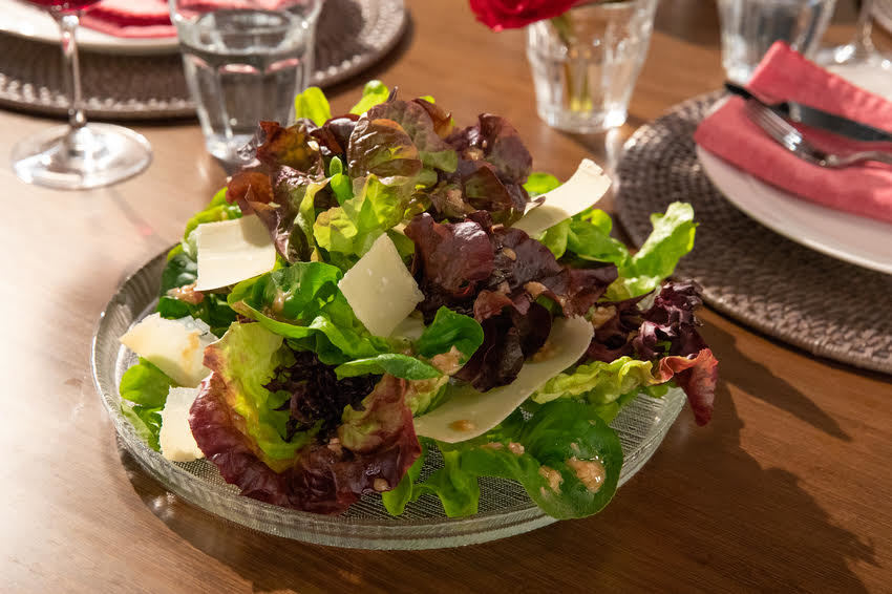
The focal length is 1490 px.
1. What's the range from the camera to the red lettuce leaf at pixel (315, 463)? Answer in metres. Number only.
0.605
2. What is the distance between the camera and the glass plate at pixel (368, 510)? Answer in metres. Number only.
0.623
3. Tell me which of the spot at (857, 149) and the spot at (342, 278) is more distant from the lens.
spot at (857, 149)
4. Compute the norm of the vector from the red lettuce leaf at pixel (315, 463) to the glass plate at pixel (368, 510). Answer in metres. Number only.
0.035
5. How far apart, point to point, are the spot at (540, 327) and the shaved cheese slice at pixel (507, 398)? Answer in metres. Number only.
0.040
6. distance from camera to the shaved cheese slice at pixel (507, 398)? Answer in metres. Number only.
0.627
